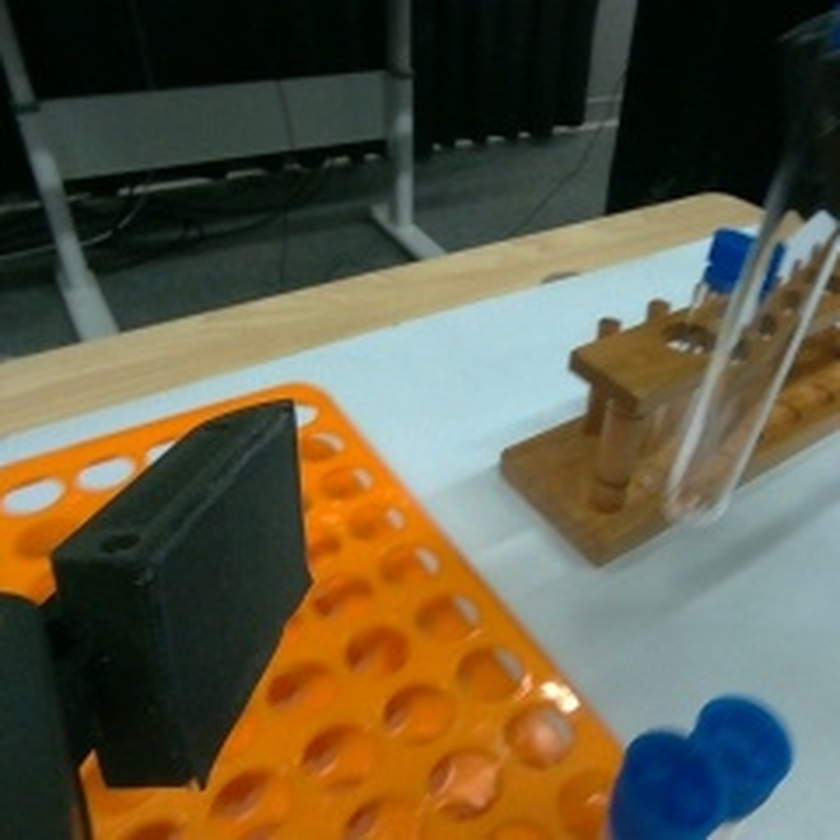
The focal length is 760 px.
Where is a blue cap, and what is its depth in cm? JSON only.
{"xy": [670, 796], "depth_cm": 11.0}
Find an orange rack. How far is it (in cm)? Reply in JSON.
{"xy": [418, 733], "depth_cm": 19.7}
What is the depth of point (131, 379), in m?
0.410
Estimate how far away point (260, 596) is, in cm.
8.8
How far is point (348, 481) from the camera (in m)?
0.271
